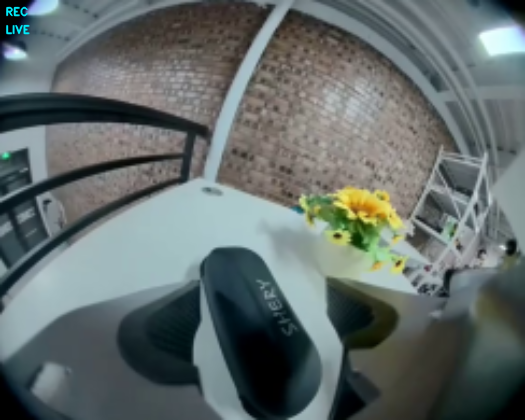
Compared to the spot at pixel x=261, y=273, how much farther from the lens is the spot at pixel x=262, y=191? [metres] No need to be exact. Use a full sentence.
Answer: The camera's distance to the spot at pixel x=262, y=191 is greater than its distance to the spot at pixel x=261, y=273 by 1.02 m.
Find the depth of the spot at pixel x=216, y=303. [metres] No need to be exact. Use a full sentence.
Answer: Along the camera's viewing axis, the spot at pixel x=216, y=303 is 0.09 m out.
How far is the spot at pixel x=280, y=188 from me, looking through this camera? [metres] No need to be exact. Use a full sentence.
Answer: In this image, the depth of the spot at pixel x=280, y=188 is roughly 1.11 m.
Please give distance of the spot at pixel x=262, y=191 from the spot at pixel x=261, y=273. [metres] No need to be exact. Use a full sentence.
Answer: The spot at pixel x=262, y=191 and the spot at pixel x=261, y=273 are 1.04 m apart.
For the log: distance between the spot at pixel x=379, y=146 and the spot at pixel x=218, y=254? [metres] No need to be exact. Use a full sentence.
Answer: The distance separating the spot at pixel x=379, y=146 and the spot at pixel x=218, y=254 is roughly 1.45 m.
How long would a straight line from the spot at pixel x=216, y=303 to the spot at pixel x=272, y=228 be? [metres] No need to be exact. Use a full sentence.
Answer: The real-world distance between the spot at pixel x=216, y=303 and the spot at pixel x=272, y=228 is approximately 0.24 m.
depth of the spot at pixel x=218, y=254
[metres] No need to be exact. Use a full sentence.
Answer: The spot at pixel x=218, y=254 appears at a camera distance of 0.12 m.
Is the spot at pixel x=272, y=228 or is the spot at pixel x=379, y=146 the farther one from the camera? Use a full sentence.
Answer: Out of the spot at pixel x=272, y=228 and the spot at pixel x=379, y=146, the one further from the camera is the spot at pixel x=379, y=146.
